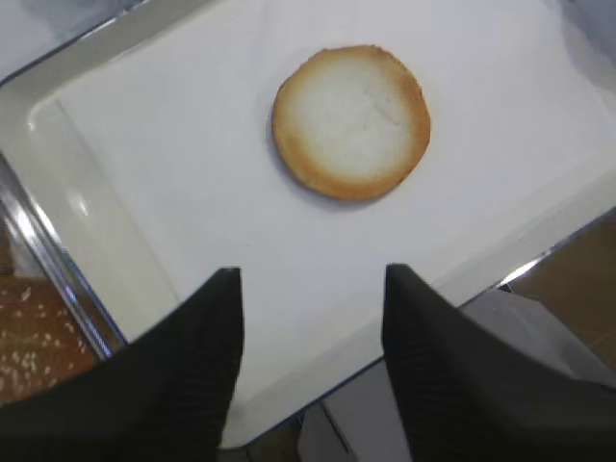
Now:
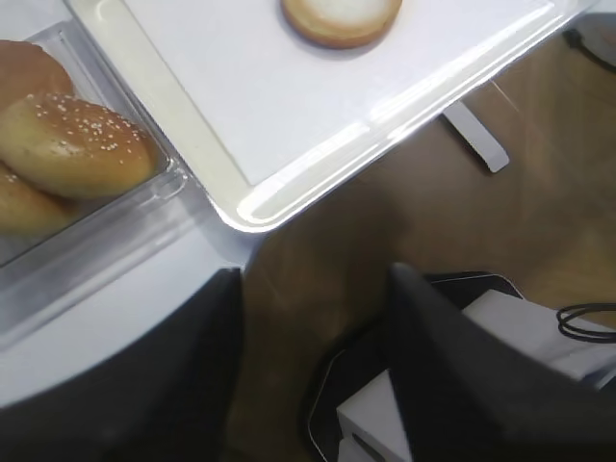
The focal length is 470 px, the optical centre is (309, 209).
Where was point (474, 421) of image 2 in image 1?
on the gripper
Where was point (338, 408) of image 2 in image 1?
hidden
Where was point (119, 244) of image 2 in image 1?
hidden
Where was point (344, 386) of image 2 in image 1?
hidden
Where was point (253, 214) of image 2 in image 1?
hidden
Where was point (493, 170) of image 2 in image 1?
hidden
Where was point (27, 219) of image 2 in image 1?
out of view
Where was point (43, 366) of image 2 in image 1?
out of view
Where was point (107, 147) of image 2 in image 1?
hidden
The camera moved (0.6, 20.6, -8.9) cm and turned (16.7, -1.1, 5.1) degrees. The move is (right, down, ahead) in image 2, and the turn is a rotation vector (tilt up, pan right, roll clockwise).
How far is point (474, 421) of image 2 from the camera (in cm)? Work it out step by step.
Match in image 1: it moves with the camera, so can't triangulate
Depth ≈ 6.2 cm
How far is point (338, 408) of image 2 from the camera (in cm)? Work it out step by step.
Match in image 1: hidden, so can't triangulate
Depth ≈ 89.6 cm
